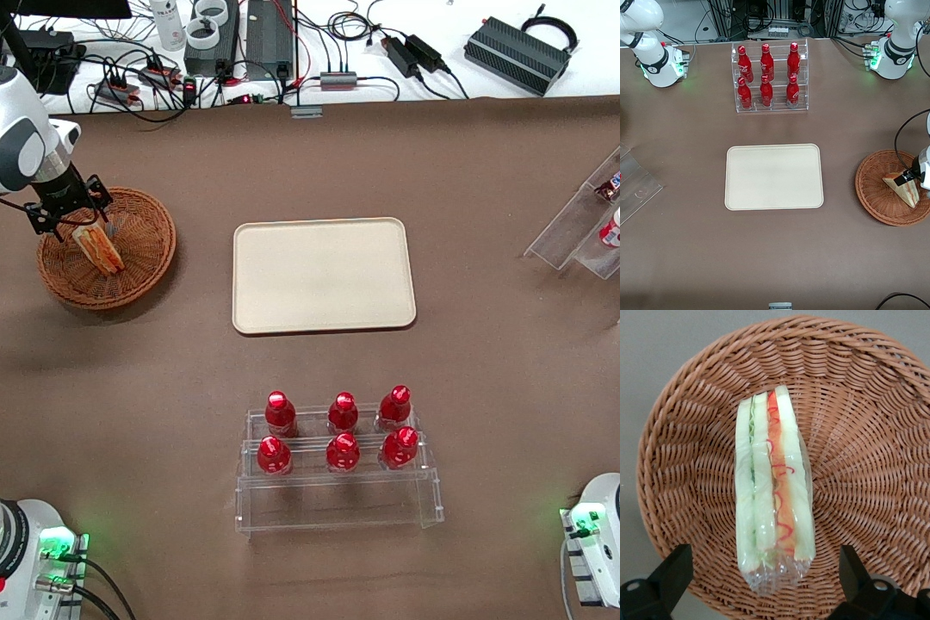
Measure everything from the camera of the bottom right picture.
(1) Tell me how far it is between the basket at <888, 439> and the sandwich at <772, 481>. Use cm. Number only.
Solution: 13.8
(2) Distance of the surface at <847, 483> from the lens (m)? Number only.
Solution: 0.252
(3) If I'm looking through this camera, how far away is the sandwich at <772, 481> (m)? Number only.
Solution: 0.169
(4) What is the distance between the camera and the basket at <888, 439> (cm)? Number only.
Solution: 24.0
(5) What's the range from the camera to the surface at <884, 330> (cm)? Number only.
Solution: 23.4
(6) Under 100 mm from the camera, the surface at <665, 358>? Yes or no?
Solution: No
